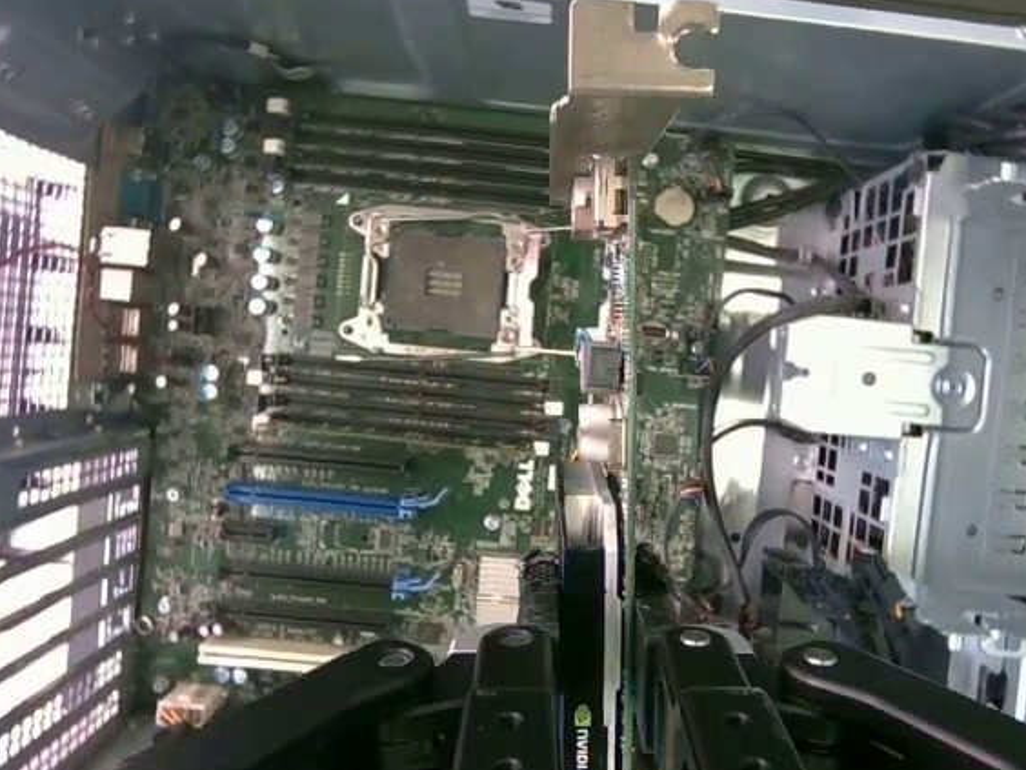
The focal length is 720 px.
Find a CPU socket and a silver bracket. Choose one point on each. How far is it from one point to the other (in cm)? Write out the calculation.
CPU socket: at (444, 283), depth ≈ 36.7 cm
Silver bracket: at (857, 377), depth ≈ 29.5 cm
Offset in the image plane ≈ 18.8 cm
Depth offset = 36.7 - 29.5 = 7.2 cm
Distance = sqrt(offset in the image plane^2 + depth offset^2) = sqrt(18.8^2 + 7.2^2) = 20.1 cm
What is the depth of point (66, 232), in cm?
31.5
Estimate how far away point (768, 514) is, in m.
0.354
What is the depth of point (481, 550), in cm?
37.2
